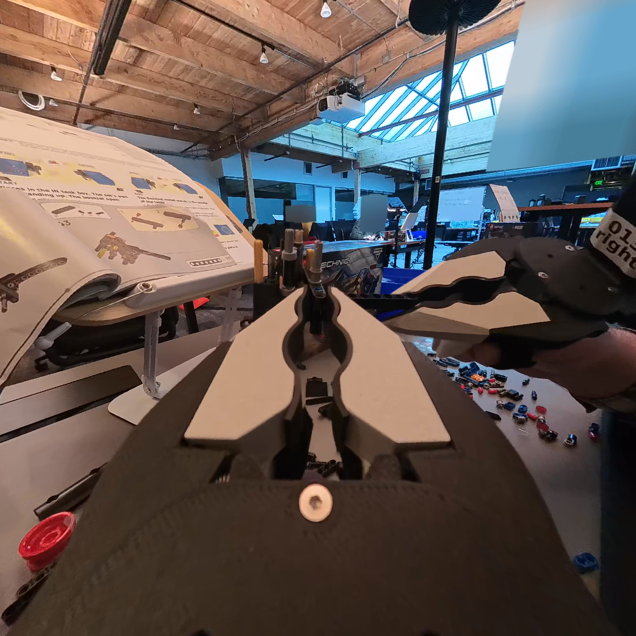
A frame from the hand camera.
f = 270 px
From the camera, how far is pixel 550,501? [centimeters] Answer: approx. 23.3 centimeters
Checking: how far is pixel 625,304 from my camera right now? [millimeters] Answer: approx. 169 millimeters
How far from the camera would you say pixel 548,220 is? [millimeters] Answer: approx. 2369 millimeters
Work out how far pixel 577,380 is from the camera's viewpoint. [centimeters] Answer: approx. 22.2 centimeters
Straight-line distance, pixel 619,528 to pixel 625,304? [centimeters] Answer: approx. 16.9 centimeters
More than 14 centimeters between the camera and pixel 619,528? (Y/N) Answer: Y
